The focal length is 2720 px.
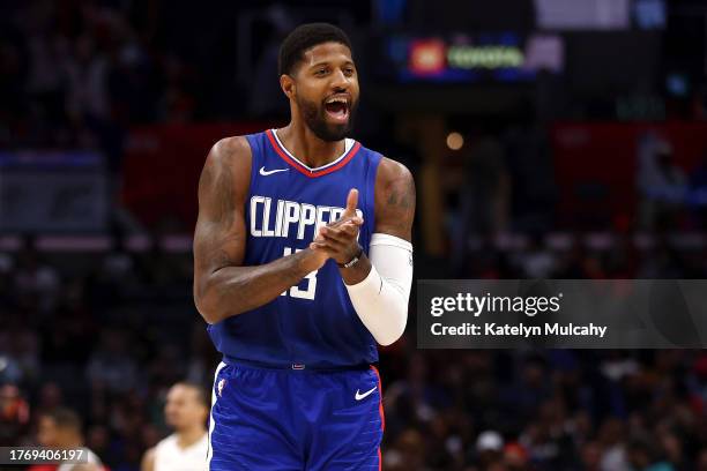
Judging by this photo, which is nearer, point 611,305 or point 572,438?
point 611,305

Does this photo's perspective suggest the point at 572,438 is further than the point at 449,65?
No

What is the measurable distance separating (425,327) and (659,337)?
84cm

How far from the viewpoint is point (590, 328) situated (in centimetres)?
971

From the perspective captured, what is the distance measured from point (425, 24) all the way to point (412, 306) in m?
9.12

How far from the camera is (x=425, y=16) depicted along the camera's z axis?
35594 millimetres

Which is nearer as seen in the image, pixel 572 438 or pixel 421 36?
pixel 572 438

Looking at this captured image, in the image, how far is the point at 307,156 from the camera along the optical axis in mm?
8695

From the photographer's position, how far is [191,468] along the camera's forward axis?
16500mm

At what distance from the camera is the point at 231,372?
859 centimetres

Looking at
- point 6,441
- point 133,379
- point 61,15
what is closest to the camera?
point 6,441

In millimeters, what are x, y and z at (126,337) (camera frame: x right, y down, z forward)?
(-2411, 1086, 28937)

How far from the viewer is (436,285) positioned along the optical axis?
9.65m

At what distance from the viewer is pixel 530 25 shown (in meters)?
35.2

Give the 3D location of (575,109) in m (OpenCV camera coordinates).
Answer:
(2.90, -1.65, 35.53)

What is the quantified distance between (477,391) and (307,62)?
674 inches

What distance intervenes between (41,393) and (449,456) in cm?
584

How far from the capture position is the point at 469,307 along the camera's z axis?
9617 millimetres

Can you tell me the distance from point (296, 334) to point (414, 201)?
2.20 feet

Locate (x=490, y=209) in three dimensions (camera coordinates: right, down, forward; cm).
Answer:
(158, -30, 3150)

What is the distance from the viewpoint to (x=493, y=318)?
9.63 meters

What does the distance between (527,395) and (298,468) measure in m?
17.5

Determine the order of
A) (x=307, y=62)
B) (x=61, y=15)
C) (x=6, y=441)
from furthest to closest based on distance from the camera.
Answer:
(x=61, y=15) → (x=6, y=441) → (x=307, y=62)
